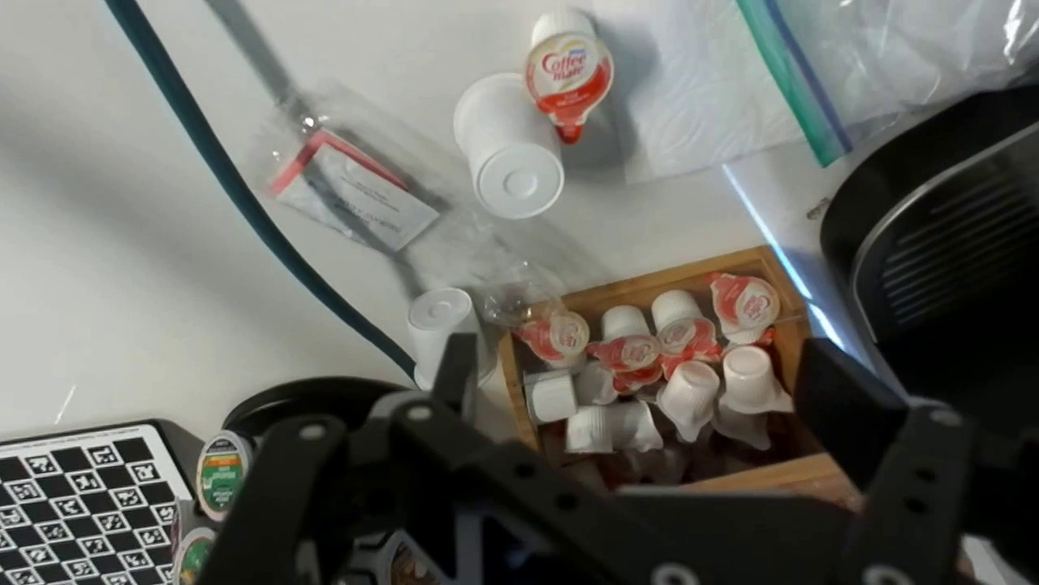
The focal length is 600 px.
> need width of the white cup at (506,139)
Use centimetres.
3.7 cm.
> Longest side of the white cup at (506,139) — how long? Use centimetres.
6.3 cm.
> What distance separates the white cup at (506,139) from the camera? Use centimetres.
23.2 cm.
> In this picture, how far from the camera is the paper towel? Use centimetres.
27.5 cm.
